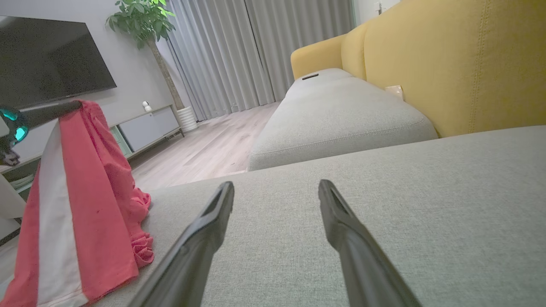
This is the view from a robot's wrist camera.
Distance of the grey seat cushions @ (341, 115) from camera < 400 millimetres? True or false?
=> False
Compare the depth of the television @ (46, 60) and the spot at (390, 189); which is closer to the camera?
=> The spot at (390, 189)
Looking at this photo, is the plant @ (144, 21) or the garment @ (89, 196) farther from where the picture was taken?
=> The plant
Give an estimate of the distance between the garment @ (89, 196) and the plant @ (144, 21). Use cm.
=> 347.8 centimetres
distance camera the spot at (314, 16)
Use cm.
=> 309.0 centimetres
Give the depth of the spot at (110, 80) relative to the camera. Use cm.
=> 240.3 centimetres
